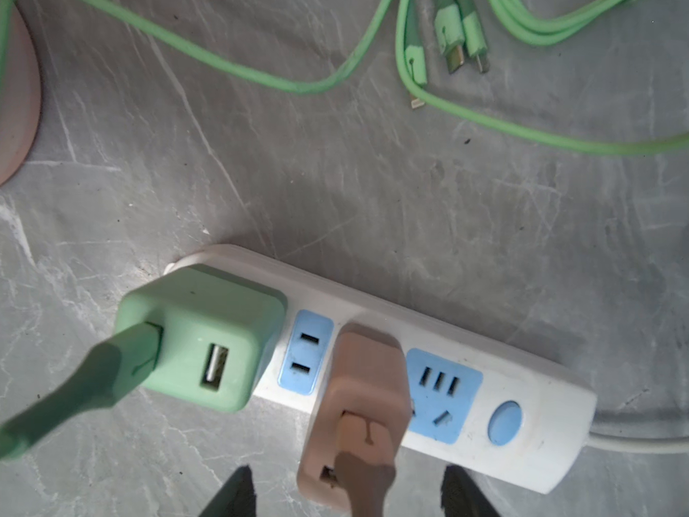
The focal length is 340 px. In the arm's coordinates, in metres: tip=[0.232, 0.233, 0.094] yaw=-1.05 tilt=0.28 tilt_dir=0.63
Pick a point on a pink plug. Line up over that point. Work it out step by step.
Pink plug: pixel (363, 377)
Spot straight below the gripper: (345, 469)
Error right in the image ≈ 0.006 m
Error up in the image ≈ 0.025 m
Image right, in the arm's axes = (cos(yaw), sin(yaw)) = (cos(-1.05), sin(-1.05)) = (0.498, -0.867)
Image up, in the arm's axes = (-sin(yaw), cos(yaw)) = (0.867, 0.498)
Move = error right × image right + error up × image up = 0.006 × (0.498, -0.867) + 0.025 × (0.867, 0.498) = (0.025, 0.007) m
New position = tip + move = (0.232, 0.233) + (0.025, 0.007) = (0.257, 0.240) m
Distance to move = √(0.025² + 0.007²) = 0.026 m
Lined up before the move (within 0.02 m)? 0.026 ≥ 0.02, so no
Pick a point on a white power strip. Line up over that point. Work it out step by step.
White power strip: pixel (551, 410)
Spot straight below the gripper: (345, 469)
Error right in the image ≈ 0.086 m
Error up in the image ≈ -0.009 m (measured parallel to the ground, though from here the point appears above the landing spot)
Image right, in the arm's axes = (cos(yaw), sin(yaw)) = (cos(-1.05), sin(-1.05)) = (0.498, -0.867)
Image up, in the arm's axes = (-sin(yaw), cos(yaw)) = (0.867, 0.498)
Move = error right × image right + error up × image up = 0.086 × (0.498, -0.867) + (-0.009) × (0.867, 0.498) = (0.035, -0.079) m
New position = tip + move = (0.232, 0.233) + (0.035, -0.079) = (0.267, 0.154) m
Distance to move = √(0.035² + (-0.079)²) = 0.086 m
Lined up before the move (within 0.02 m)? 0.086 ≥ 0.02, so no
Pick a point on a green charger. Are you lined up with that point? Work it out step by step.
Green charger: pixel (199, 335)
Spot straight below the gripper: (345, 469)
Error right in the image ≈ -0.038 m
Error up in the image ≈ 0.038 m
Image right, in the arm's axes = (cos(yaw), sin(yaw)) = (cos(-1.05), sin(-1.05)) = (0.498, -0.867)
Image up, in the arm's axes = (-sin(yaw), cos(yaw)) = (0.867, 0.498)
Move = error right × image right + error up × image up = -0.038 × (0.498, -0.867) + 0.038 × (0.867, 0.498) = (0.014, 0.052) m
New position = tip + move = (0.232, 0.233) + (0.014, 0.052) = (0.246, 0.285) m
Distance to move = √(0.014² + 0.052²) = 0.054 m
Lined up (within 0.02 m)? 0.054 ≥ 0.02, so no
